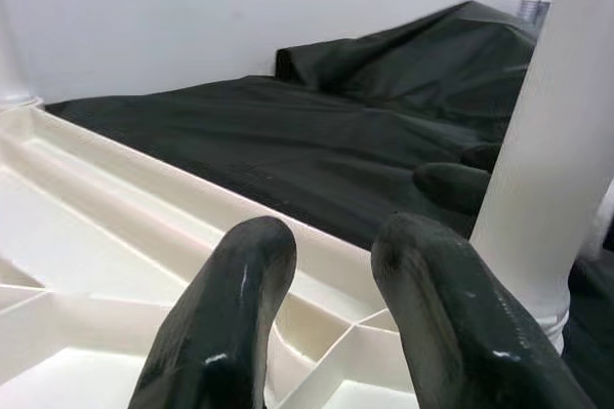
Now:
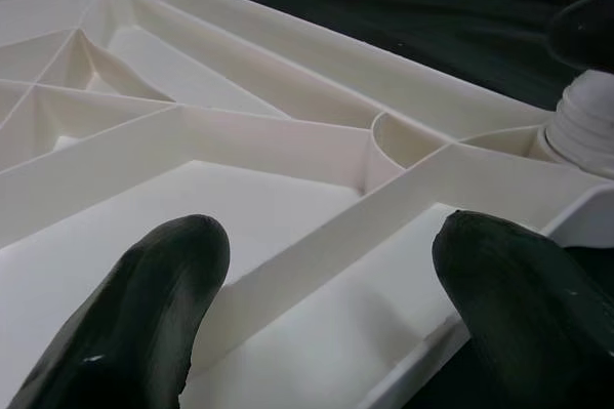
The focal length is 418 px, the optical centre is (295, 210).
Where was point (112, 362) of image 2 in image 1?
on the gripper
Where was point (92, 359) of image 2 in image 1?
on the gripper
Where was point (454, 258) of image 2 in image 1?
on the gripper
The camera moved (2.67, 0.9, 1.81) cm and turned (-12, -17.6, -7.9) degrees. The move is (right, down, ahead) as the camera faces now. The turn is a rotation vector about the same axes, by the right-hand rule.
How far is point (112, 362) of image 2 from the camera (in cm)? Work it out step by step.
Same point in image 1: it moves with the camera, so can't triangulate
Depth by eye ≈ 5.2 cm
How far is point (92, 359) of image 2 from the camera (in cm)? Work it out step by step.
Same point in image 1: it moves with the camera, so can't triangulate
Depth by eye ≈ 5.2 cm
